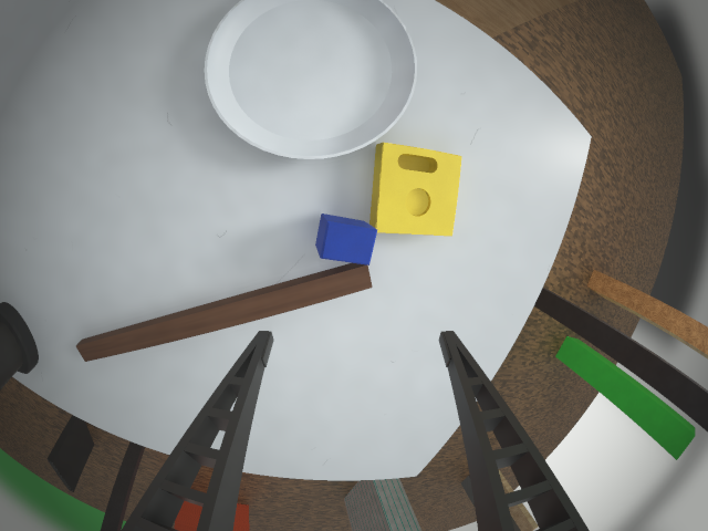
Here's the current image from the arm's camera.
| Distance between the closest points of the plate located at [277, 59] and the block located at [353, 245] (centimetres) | 3.8 |
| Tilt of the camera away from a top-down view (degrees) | 22 |
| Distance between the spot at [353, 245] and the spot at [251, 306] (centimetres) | 8.9 |
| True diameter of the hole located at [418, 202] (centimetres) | 2.0 |
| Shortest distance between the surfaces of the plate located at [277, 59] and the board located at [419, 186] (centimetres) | 0.4 |
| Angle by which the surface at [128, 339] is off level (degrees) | 1 |
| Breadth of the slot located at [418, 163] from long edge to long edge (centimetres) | 1.1 |
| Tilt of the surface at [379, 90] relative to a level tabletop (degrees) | 0 |
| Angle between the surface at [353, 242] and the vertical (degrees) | 90 |
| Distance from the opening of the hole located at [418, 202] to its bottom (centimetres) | 0.4 |
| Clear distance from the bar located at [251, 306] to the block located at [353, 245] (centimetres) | 0.8 |
